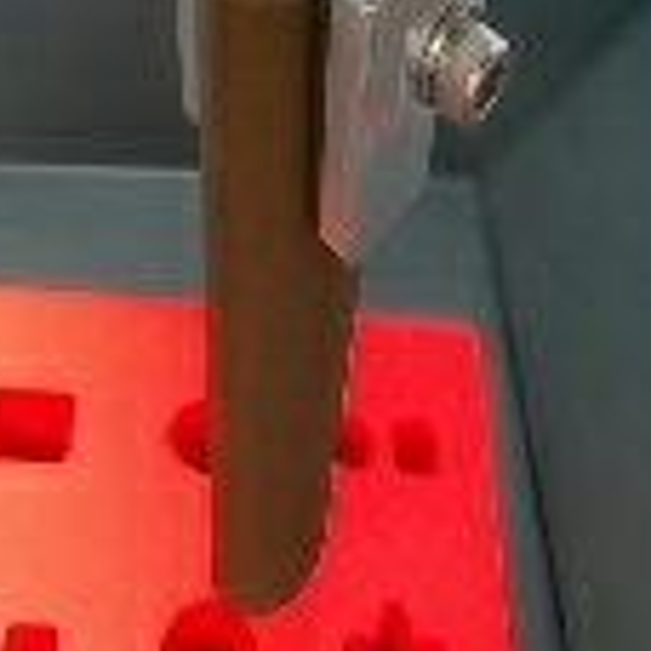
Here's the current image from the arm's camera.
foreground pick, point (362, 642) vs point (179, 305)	point (362, 642)
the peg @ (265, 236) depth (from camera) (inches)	5.9
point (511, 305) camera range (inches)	17.8
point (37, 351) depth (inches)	13.9
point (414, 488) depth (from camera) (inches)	13.8
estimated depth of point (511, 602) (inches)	15.3
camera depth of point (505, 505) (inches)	16.1
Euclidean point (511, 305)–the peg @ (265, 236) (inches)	12.6
